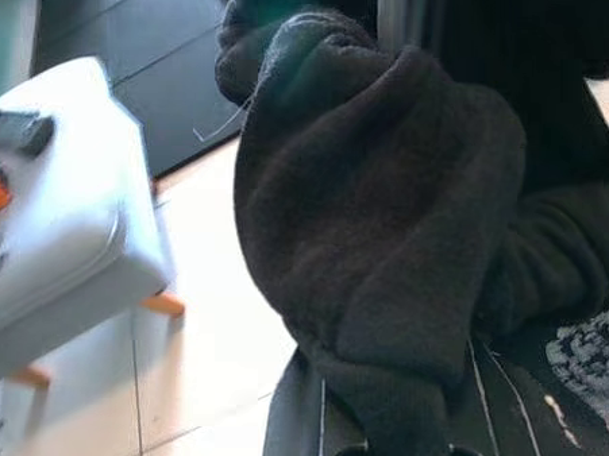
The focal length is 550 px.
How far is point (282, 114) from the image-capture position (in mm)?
88

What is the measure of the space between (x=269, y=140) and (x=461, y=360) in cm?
4.4

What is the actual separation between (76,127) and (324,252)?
38.28 inches

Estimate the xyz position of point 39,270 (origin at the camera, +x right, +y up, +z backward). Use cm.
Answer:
(-39.7, -6.3, -86.1)

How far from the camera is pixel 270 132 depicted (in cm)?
8.8

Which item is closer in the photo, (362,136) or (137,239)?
(362,136)

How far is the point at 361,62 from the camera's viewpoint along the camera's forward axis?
8.8 centimetres

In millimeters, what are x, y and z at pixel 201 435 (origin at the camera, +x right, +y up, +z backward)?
(-180, -365, -999)

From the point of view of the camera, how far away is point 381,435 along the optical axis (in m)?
0.063

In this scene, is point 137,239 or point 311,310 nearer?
point 311,310

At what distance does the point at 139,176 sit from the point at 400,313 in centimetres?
100.4

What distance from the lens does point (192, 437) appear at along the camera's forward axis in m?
1.005

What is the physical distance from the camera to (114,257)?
857mm

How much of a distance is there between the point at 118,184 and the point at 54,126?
0.522ft

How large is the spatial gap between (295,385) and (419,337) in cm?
1.9

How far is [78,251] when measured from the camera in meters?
0.858

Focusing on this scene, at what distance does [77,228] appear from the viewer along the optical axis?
873 mm

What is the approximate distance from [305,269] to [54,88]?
1040 millimetres

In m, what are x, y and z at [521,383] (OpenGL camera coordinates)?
(0.028, -0.020, -0.069)

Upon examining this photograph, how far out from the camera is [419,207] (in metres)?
0.077

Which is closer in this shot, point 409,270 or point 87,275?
point 409,270
